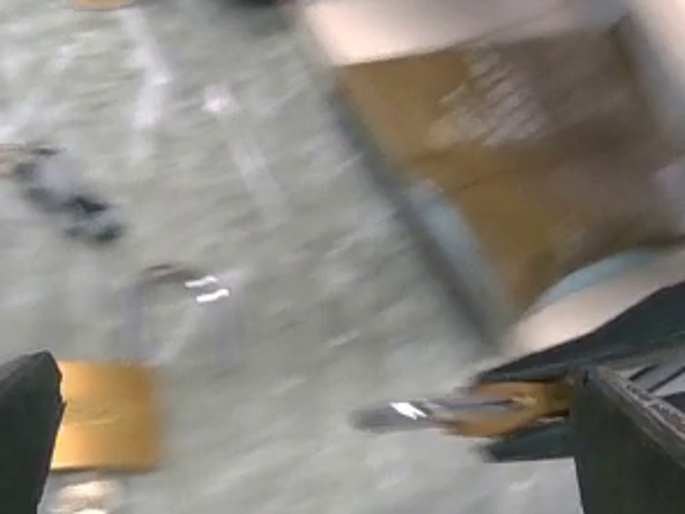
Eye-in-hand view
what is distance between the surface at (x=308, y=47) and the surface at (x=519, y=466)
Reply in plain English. As the crow flies, the surface at (x=308, y=47) to the surface at (x=519, y=466) is 29.8 centimeters.
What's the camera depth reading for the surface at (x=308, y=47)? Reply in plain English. Looking through the camera, the surface at (x=308, y=47) is about 59.6 centimeters away.
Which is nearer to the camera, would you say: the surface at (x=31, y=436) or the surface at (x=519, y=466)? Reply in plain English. Checking the surface at (x=31, y=436) against the surface at (x=519, y=466), the one with less depth is the surface at (x=31, y=436).
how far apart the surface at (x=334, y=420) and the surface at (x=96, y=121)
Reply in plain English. The actual distance between the surface at (x=334, y=420) and the surface at (x=96, y=121) is close to 21.2 centimeters.
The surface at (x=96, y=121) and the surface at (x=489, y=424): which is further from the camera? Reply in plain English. Of the surface at (x=96, y=121) and the surface at (x=489, y=424), the more distant from the viewpoint is the surface at (x=96, y=121).
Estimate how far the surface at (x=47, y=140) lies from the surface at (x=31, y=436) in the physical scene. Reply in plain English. In the real scene, the surface at (x=31, y=436) and the surface at (x=47, y=140) are separated by 37.8 centimeters, point to point.
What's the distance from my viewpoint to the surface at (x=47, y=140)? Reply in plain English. The surface at (x=47, y=140) appears at a camera distance of 48.8 centimeters.
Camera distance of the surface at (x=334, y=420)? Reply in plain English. As far as I can tell, the surface at (x=334, y=420) is 50.0 centimeters from the camera.
